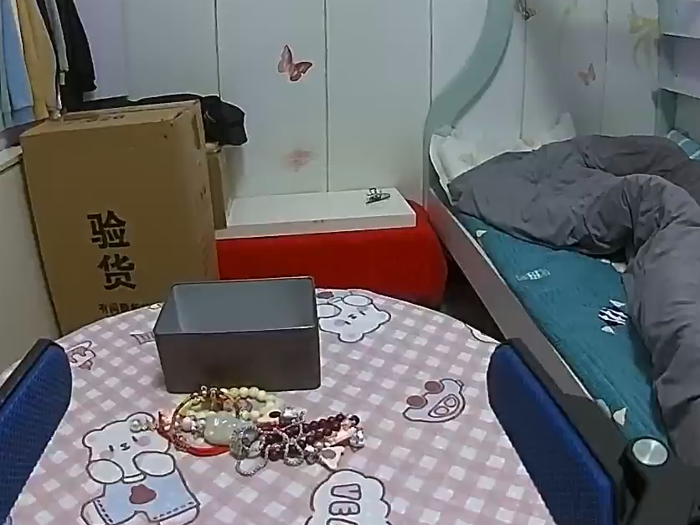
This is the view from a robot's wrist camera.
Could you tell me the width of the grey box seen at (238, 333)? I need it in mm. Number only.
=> 142
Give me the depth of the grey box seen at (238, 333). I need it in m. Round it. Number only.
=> 0.43
